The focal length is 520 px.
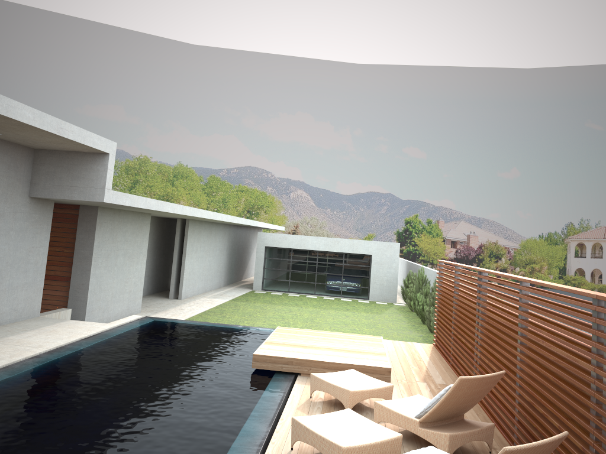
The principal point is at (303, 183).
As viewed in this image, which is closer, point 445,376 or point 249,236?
point 445,376

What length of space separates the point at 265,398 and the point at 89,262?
7676 millimetres

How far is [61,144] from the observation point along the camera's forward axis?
30.0ft

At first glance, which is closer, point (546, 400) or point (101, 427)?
point (546, 400)

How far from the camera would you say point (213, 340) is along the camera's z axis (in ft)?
31.2

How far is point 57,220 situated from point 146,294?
7532mm

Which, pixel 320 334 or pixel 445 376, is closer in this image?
pixel 445 376

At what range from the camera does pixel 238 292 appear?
922 inches

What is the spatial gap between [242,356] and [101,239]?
19.9ft

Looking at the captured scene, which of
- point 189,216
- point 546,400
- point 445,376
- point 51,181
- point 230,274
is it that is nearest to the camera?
point 546,400

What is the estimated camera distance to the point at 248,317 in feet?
54.1

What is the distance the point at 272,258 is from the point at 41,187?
16080 millimetres

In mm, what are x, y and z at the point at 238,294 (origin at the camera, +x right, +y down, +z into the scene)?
(-2761, 4800, 22484)

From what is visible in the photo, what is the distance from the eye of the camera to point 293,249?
2514cm

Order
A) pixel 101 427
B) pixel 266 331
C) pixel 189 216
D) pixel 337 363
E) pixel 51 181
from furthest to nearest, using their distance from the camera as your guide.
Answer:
pixel 189 216
pixel 266 331
pixel 51 181
pixel 337 363
pixel 101 427

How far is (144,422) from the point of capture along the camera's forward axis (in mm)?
5294

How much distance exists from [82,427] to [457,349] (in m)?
5.84

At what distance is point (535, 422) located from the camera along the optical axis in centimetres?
481

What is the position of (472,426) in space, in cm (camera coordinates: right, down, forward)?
(168, 241, 518)

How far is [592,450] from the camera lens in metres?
3.73

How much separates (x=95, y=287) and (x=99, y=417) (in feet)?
26.0

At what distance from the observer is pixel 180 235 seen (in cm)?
1968

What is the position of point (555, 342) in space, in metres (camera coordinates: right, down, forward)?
(2.26, 1.43, 4.68)
